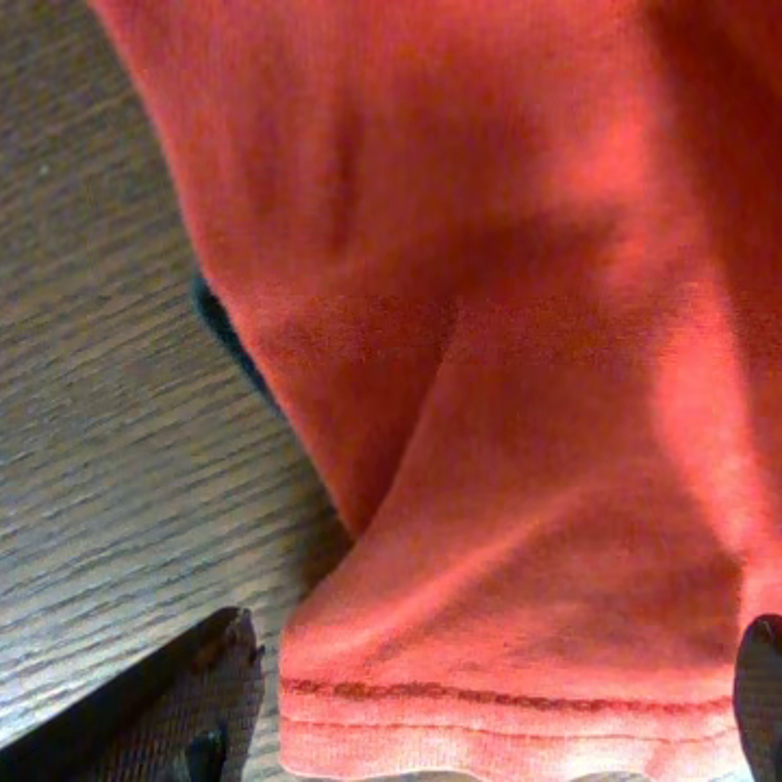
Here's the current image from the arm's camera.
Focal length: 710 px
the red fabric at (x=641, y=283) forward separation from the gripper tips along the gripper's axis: 0.4 inches
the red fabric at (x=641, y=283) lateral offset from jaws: 0.7 inches to the right
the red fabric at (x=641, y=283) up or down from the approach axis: up
